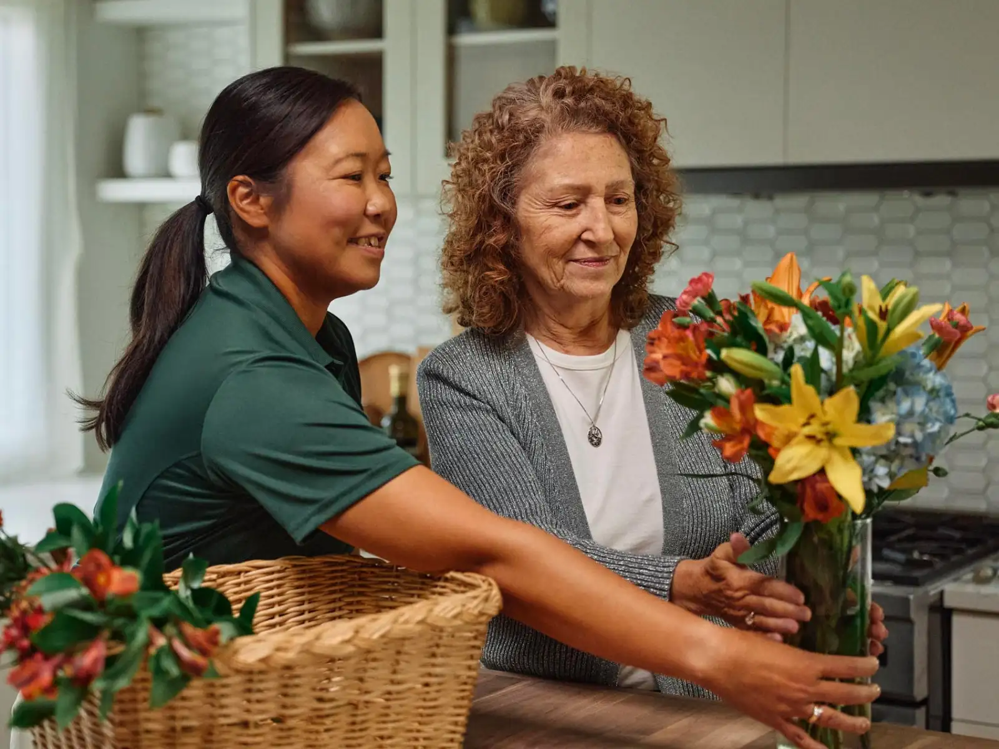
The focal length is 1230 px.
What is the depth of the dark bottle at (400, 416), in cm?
348.0
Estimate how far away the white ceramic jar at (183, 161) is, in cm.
374.2
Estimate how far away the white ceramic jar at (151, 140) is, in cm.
385.4
